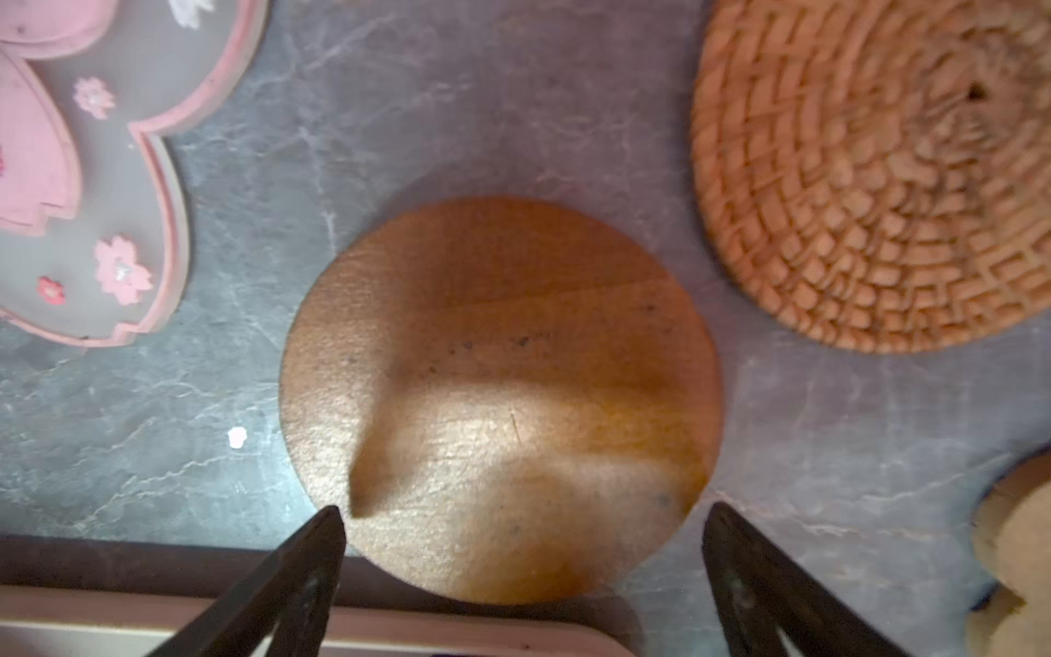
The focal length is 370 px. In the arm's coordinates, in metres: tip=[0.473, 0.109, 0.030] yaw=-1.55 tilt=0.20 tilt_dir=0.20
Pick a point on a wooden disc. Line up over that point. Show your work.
Wooden disc: at (501, 388)
Spot straight below the gripper: (521, 513)
Offset right in the picture ≈ -0.004 m
Offset up in the picture ≈ 0.036 m
Picture right, in the arm's axes = (cos(yaw), sin(yaw)) = (cos(-1.55), sin(-1.55)) = (0.021, -1.000)
Picture up, in the arm's axes = (-sin(yaw), cos(yaw)) = (1.000, 0.021)
Move = offset right × picture right + offset up × picture up = -0.004 × (0.021, -1.000) + 0.036 × (1.000, 0.021) = (0.036, 0.005) m
Target = tip + move = (0.473, 0.109) + (0.036, 0.005) = (0.509, 0.114) m
Length of the move = √(0.036² + 0.005²) = 0.036 m
Already lined up (within 0.02 m)? 0.036 ≥ 0.02, so no
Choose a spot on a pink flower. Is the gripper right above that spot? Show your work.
Pink flower: at (122, 277)
Spot straight below the gripper: (521, 513)
Offset right in the picture ≈ -0.100 m
Offset up in the picture ≈ 0.059 m
Picture right, in the arm's axes = (cos(yaw), sin(yaw)) = (cos(-1.55), sin(-1.55)) = (0.021, -1.000)
Picture up, in the arm's axes = (-sin(yaw), cos(yaw)) = (1.000, 0.021)
Move = offset right × picture right + offset up × picture up = -0.100 × (0.021, -1.000) + 0.059 × (1.000, 0.021) = (0.057, 0.101) m
Target = tip + move = (0.473, 0.109) + (0.057, 0.101) = (0.530, 0.210) m
Length of the move = √(0.057² + 0.101²) = 0.116 m
Lined up (within 0.02 m)? 0.116 ≥ 0.02, so no
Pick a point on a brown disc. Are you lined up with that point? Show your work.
Brown disc: at (873, 110)
Spot straight below the gripper: (521, 513)
Offset right in the picture ≈ 0.071 m
Offset up in the picture ≈ 0.094 m
Picture right, in the arm's axes = (cos(yaw), sin(yaw)) = (cos(-1.55), sin(-1.55)) = (0.021, -1.000)
Picture up, in the arm's axes = (-sin(yaw), cos(yaw)) = (1.000, 0.021)
Move = offset right × picture right + offset up × picture up = 0.071 × (0.021, -1.000) + 0.094 × (1.000, 0.021) = (0.095, -0.069) m
Target = tip + move = (0.473, 0.109) + (0.095, -0.069) = (0.568, 0.040) m
Length of the move = √(0.095² + (-0.069)²) = 0.117 m
Lined up (within 0.02 m)? 0.117 ≥ 0.02, so no
